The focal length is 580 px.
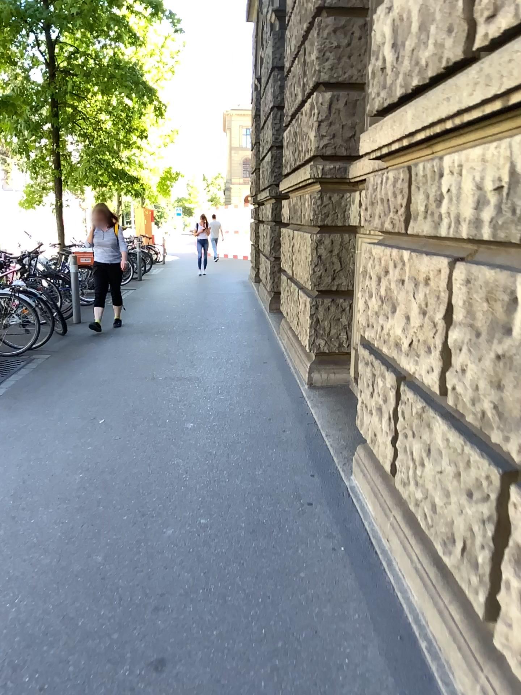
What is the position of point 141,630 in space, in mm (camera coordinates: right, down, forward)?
(-420, 991, 2018)

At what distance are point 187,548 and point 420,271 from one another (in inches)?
59.7

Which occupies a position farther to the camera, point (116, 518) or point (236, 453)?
point (236, 453)

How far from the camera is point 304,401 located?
4.41 metres

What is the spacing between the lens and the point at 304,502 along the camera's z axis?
2.91 m

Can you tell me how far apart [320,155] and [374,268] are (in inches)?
73.1

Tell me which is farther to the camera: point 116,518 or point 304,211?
point 304,211

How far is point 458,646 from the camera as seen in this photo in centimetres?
172

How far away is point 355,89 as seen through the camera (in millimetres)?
4012

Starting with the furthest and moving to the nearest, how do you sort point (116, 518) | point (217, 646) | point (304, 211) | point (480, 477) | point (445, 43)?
point (304, 211)
point (116, 518)
point (217, 646)
point (445, 43)
point (480, 477)

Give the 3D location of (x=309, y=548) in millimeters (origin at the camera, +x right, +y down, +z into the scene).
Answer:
(206, 876, 2500)

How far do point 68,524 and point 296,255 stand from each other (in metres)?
2.93

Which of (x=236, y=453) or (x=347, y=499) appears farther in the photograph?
(x=236, y=453)

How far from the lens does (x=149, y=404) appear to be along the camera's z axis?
4.44 meters

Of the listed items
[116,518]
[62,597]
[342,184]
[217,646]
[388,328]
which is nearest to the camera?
[217,646]

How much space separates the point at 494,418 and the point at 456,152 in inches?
31.9

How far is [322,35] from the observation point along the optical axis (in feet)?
14.0

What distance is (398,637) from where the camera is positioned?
77.7 inches

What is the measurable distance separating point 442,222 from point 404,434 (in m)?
0.86

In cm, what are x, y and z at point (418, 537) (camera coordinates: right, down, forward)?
(57, 70, 212)

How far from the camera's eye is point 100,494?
3.01 m

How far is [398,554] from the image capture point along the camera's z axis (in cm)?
229

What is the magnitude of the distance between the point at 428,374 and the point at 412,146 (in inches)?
36.9
